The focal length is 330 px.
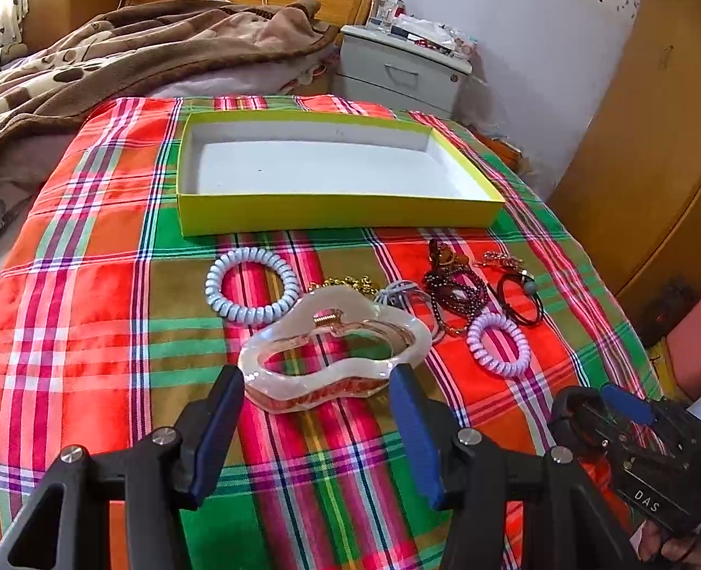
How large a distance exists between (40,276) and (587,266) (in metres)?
0.528

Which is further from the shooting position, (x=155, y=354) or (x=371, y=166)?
(x=371, y=166)

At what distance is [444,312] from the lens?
221 mm

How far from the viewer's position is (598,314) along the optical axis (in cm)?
28.0

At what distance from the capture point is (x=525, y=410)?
0.181 metres

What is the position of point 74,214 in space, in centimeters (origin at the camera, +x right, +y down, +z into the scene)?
(-21.1, -5.6, 18.6)

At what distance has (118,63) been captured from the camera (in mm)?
372

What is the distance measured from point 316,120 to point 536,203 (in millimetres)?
305

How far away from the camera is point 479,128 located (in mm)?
1124

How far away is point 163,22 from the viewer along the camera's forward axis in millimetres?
817

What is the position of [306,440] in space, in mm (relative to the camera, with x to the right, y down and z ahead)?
(-19, 74, 143)

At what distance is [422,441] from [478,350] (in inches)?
5.11

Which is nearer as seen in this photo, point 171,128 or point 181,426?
point 181,426

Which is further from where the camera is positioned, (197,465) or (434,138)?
(434,138)

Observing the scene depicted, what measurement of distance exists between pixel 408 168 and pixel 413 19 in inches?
38.46

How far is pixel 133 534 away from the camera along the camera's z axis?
0.039 metres

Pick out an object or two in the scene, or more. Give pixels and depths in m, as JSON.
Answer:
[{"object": "clip", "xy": [334, 349], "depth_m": 0.180}, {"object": "yellow box", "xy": [337, 212], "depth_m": 0.229}]

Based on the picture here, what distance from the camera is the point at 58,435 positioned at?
9.9 cm
